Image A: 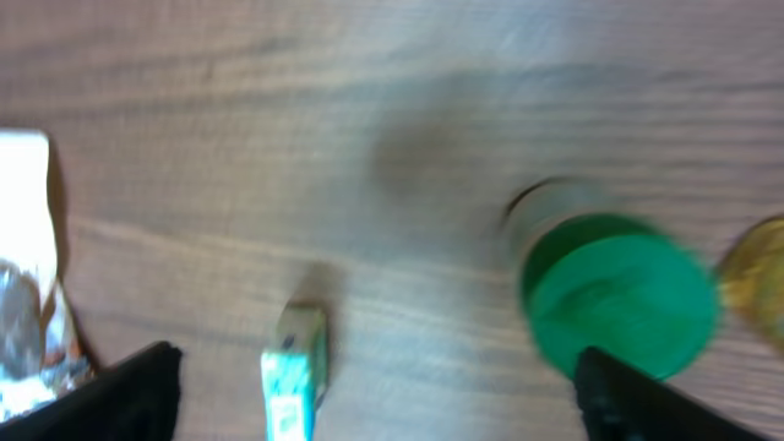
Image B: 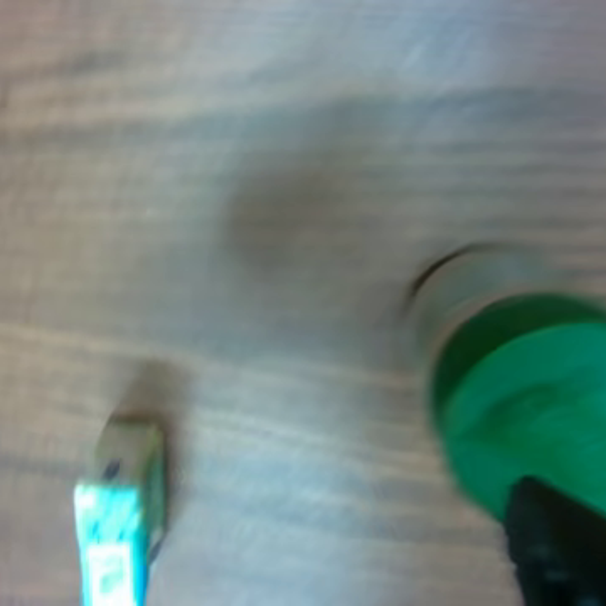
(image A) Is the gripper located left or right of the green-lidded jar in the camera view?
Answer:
left
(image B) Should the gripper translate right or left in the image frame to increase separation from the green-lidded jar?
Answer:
left
